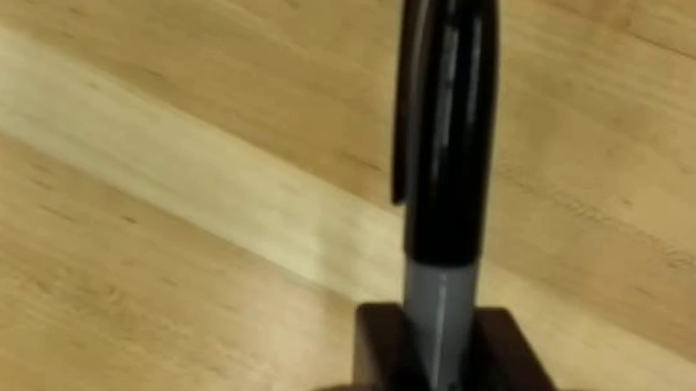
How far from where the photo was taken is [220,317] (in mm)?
265

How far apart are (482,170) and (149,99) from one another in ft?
0.411

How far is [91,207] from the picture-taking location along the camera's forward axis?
25.6 centimetres

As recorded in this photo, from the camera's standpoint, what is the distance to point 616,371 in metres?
0.278

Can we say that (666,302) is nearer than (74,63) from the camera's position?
No

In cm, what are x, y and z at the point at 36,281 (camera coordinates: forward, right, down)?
(25.9, -8.6, 2.3)

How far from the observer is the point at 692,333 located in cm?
27.7

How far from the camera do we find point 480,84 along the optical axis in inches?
5.84

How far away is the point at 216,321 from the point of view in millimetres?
265

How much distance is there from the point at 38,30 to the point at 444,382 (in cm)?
14.9

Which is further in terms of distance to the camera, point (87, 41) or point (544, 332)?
point (544, 332)

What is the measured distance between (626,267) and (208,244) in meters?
0.115

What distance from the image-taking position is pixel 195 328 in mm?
265

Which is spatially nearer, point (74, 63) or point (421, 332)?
point (421, 332)

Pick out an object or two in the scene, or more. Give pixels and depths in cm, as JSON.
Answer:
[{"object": "wooden tabletop", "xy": [688, 190], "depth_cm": 26.9}]

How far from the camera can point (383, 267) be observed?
0.266 metres

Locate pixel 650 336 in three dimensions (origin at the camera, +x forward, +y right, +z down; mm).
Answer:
(276, 84, 40)
